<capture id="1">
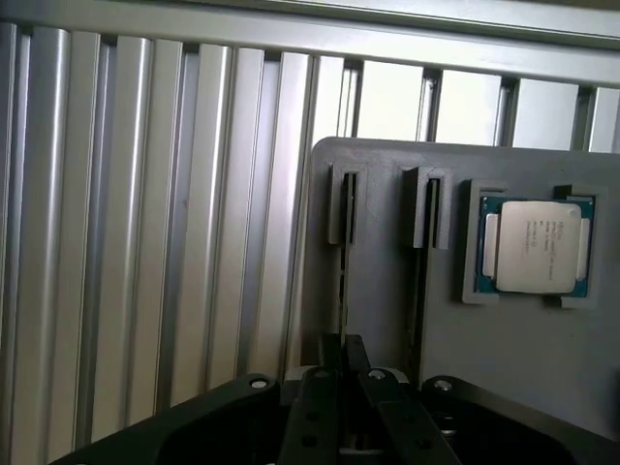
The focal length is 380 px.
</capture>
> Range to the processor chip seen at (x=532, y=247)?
17.3 cm.
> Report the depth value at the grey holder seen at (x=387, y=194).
18.4 cm.
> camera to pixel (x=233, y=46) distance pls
18.6 cm.
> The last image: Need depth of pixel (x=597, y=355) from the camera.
19.0 cm.
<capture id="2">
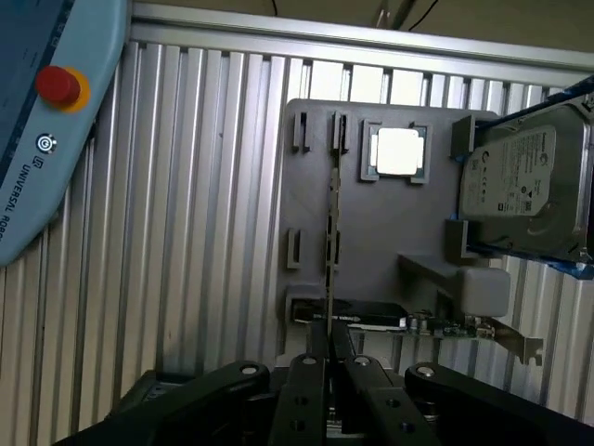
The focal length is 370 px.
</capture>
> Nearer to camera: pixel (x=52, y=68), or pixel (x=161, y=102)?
Pixel (x=52, y=68).
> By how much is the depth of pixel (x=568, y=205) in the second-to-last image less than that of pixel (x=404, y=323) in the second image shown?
11.7 cm.
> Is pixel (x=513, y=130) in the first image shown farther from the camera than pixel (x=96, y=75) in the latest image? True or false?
False.
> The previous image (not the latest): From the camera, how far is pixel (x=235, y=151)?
18.9 cm.
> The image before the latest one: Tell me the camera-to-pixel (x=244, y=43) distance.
18.5 cm.
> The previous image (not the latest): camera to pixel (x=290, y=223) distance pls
19.1 cm.
